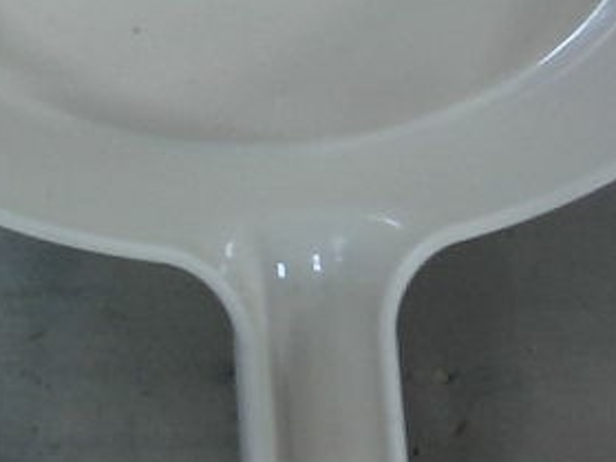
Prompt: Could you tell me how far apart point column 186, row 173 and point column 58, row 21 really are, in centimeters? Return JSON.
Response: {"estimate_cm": 4.6}

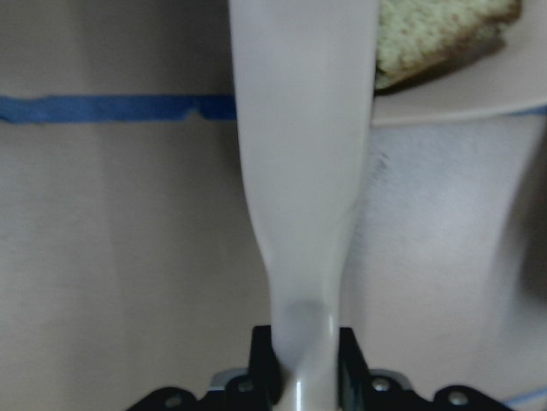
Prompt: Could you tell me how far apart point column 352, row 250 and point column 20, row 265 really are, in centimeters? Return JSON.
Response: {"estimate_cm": 15.6}

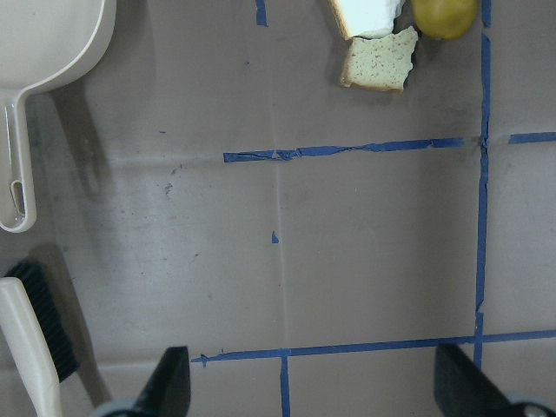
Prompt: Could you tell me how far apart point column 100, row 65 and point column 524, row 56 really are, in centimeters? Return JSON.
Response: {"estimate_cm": 45.6}

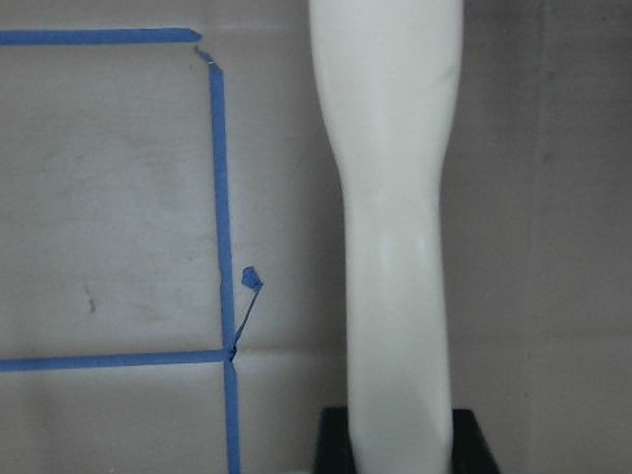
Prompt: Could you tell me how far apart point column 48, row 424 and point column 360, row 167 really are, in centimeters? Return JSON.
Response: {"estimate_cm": 45.2}

